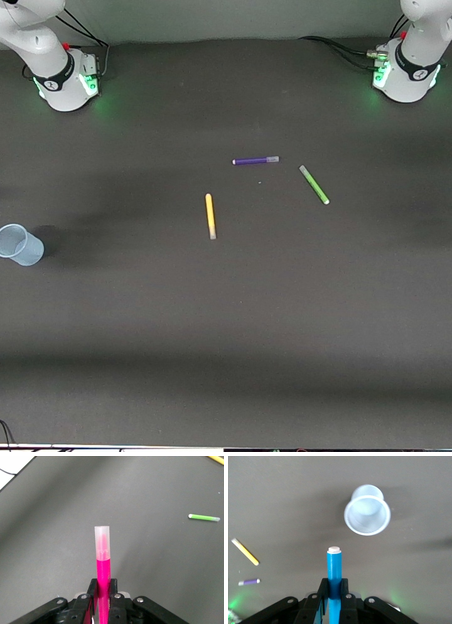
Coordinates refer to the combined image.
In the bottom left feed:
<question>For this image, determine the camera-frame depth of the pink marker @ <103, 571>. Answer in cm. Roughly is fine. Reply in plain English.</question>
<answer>The pink marker @ <103, 571> sits about 15 cm away.</answer>
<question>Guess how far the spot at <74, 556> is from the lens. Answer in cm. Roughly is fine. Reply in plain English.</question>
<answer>Close to 46 cm.</answer>
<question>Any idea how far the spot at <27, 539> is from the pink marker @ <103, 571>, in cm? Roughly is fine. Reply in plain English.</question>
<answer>41 cm</answer>
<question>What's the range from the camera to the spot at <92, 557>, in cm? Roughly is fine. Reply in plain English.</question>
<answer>The camera is 46 cm from the spot at <92, 557>.</answer>
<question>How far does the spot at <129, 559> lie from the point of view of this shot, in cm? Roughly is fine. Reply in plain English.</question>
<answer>The camera is 48 cm from the spot at <129, 559>.</answer>
